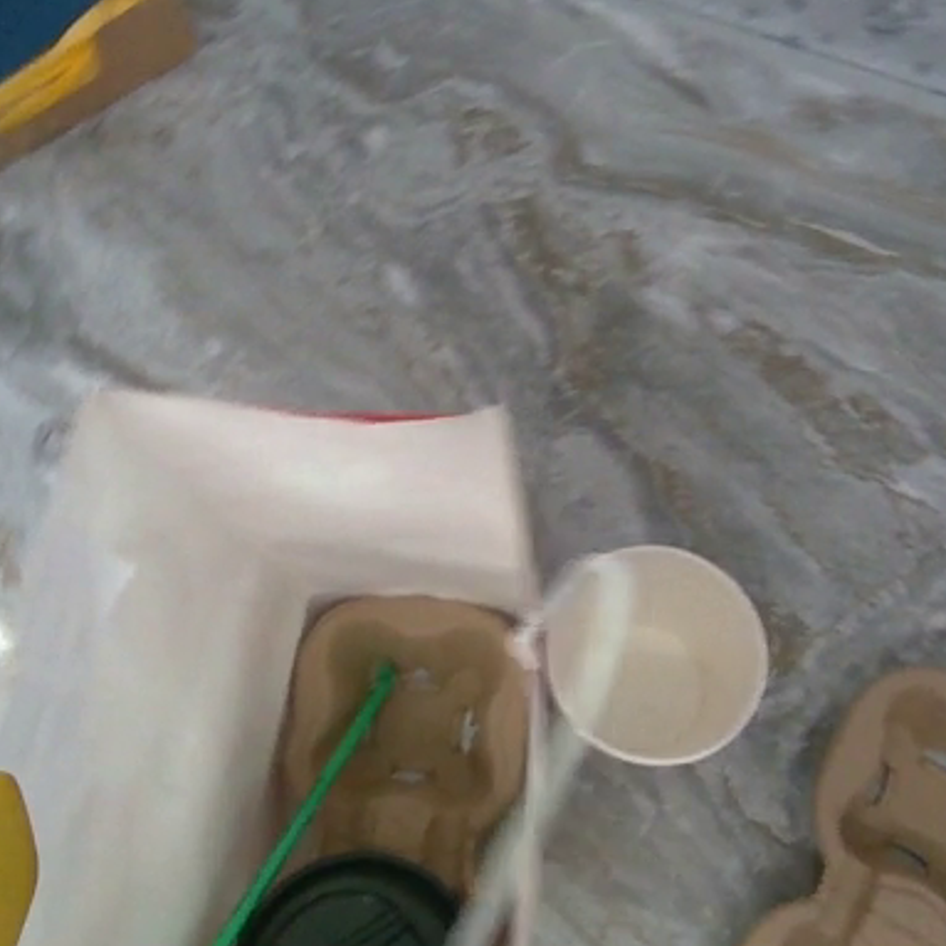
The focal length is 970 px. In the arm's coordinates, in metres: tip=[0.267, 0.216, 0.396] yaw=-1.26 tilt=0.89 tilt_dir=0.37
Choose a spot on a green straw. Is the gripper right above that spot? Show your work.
Green straw: pixel (364, 719)
Where the gripper would land: (564, 888)
Gap right in the picture ~ -0.087 m
Gap up in the picture ~ 0.071 m
Picture right, in the arm's axes = (cos(yaw), sin(yaw)) = (cos(-1.26), sin(-1.26)) = (0.306, -0.952)
Picture up, in the arm's axes = (-sin(yaw), cos(yaw)) = (0.952, 0.306)
Move = gap right * picture right + gap up * picture up = -0.087 * (0.306, -0.952) + 0.071 * (0.952, 0.306) = (0.041, 0.105) m
Target = tip + move = (0.267, 0.216) + (0.041, 0.105) = (0.308, 0.321) m
Distance to move = sqrt(0.041**2 + 0.105**2) = 0.113 m
Lined up (within 0.02 m)? 0.113 >= 0.02, so no
